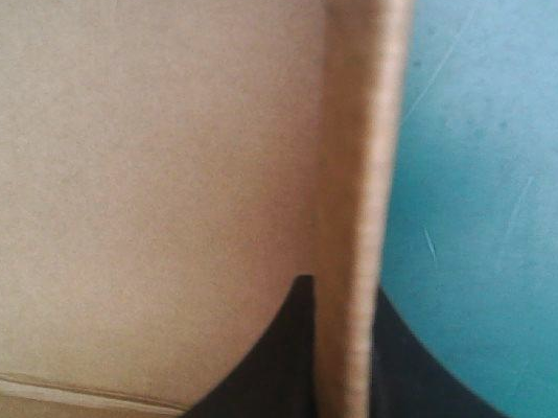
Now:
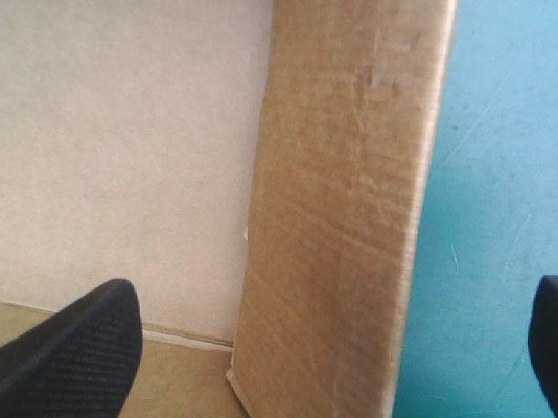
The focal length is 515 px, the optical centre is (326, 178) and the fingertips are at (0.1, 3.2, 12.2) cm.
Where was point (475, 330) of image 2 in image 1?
[464, 337]
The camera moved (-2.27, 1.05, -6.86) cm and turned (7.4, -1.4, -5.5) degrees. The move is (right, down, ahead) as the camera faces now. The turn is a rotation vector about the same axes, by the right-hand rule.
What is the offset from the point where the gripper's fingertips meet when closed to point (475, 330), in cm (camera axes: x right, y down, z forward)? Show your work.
Match in image 1: (464, 337)
Lens distortion: small
Without the rotation = (464, 337) rotated by (-7.4, 1.4, 5.5) degrees = (465, 429)
Parallax in y = 429 - 330 = 99 px
Pixels from centre = 429 - 178 = 251 px
Depth = (focal length * move down - pixels from centre * move ahead) / parallax = (515 * 1.05 - 251 * (-6.86)) / 99 = (540.75 - (-1721.86)) / 99 = 2262.61 / 99 = 22.9 cm
Right of the camera = (x - centre x) * depth / focal length = (475 - 326) * 22.9 / 515 = 6.6 cm
Down from the camera = (y - centre y) * depth / focal length = (330 - 178) * 22.9 / 515 = 6.8 cm
Offset = (right, down, depth) - fingertips = (6.6, 6.8, 22.9) - (0.1, 3.2, 12.2) = (6.5, 3.6, 10.7) cm
If I closed now, would that point be between the fingertips? no
